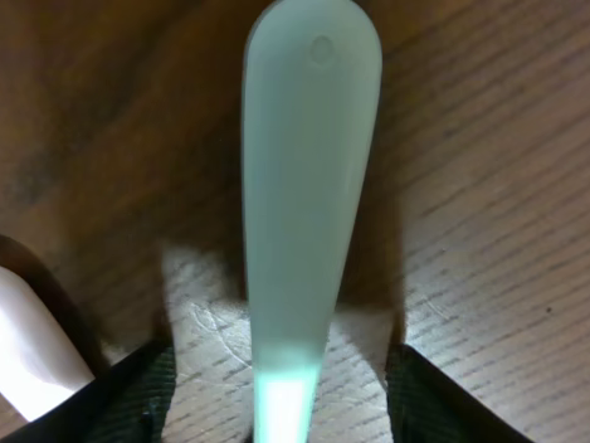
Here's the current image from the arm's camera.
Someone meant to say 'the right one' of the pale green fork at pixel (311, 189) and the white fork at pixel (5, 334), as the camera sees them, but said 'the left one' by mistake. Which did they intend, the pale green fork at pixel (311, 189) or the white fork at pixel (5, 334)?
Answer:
The pale green fork
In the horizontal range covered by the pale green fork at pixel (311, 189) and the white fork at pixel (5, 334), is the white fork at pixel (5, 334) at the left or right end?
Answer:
Left
